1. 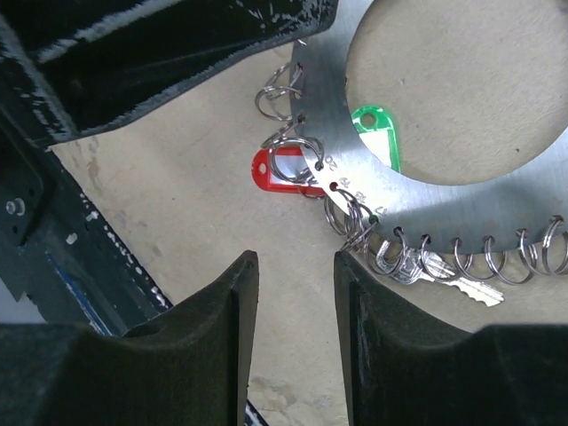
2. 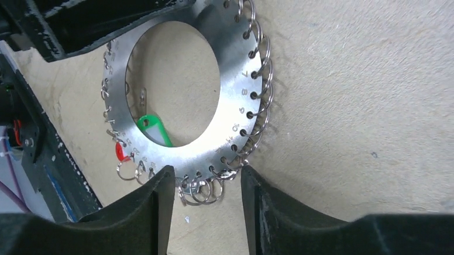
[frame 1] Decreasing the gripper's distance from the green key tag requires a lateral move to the right.
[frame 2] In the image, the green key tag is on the left.
